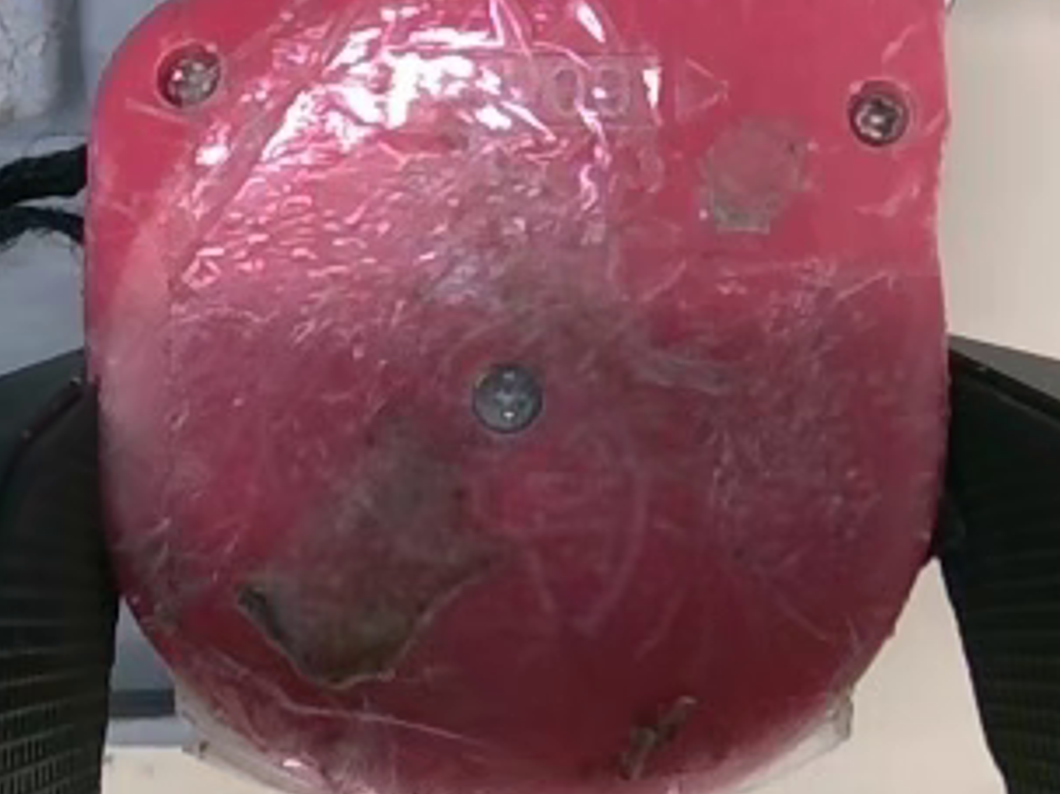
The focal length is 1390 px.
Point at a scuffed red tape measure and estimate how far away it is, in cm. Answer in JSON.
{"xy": [523, 309], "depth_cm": 9.0}
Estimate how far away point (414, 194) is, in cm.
9.0
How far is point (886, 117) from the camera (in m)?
0.090
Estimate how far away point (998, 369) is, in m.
0.094
